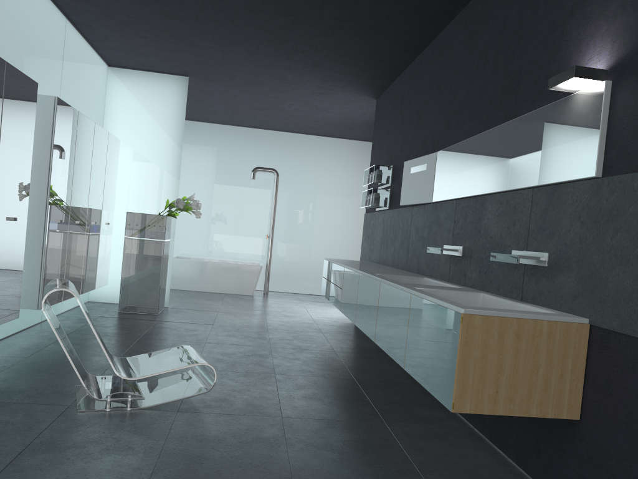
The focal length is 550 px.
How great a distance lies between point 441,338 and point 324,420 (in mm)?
1463

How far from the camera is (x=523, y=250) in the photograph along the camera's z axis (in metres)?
3.81

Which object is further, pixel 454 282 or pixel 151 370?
pixel 454 282

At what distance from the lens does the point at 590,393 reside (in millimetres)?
2978

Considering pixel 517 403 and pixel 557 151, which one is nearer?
pixel 517 403

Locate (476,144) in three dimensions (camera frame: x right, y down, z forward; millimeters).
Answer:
(1357, -920, 4748)

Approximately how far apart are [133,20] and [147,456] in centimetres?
543

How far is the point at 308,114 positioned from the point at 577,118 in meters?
8.10

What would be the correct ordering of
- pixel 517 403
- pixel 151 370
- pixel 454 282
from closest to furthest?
pixel 517 403 < pixel 151 370 < pixel 454 282

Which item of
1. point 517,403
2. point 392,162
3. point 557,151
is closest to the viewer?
point 517,403

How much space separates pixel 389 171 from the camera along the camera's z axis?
7.77 m

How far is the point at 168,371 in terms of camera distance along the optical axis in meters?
4.14

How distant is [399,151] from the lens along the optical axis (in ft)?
24.5

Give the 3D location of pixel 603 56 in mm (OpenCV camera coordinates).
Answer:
(1616, -1107, 3138)

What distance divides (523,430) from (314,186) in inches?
392

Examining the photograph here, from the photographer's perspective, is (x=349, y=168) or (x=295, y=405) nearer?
(x=295, y=405)

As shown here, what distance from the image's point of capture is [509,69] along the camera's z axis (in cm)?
434

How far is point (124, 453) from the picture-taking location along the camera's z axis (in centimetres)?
328

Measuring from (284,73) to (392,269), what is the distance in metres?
3.63

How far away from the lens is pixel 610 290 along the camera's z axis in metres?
2.86

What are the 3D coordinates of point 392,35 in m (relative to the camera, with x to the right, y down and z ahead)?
(0.84, -2.49, 6.38)

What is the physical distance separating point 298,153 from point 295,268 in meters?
2.73

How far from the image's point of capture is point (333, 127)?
12010mm
